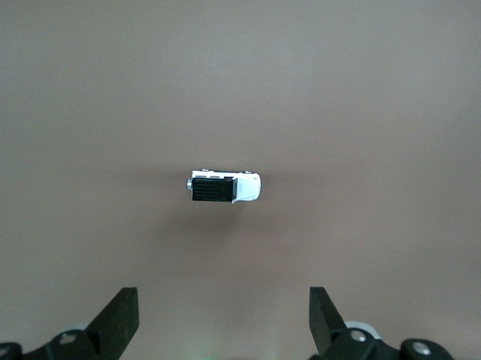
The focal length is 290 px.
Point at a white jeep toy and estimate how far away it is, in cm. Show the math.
Pixel: (211, 185)
Edges: (187, 184), (260, 188)
Size in pixels = √((260 - 187)² + (188 - 184)²) = 73 px
Physical size ≈ 12.9 cm
Distance from the camera = focal length · physical size / size in pixels = 290 · 12.9 / 73 = 51.2 cm
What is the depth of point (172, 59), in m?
0.497
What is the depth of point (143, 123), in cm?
52.3
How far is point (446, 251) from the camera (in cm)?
60.0
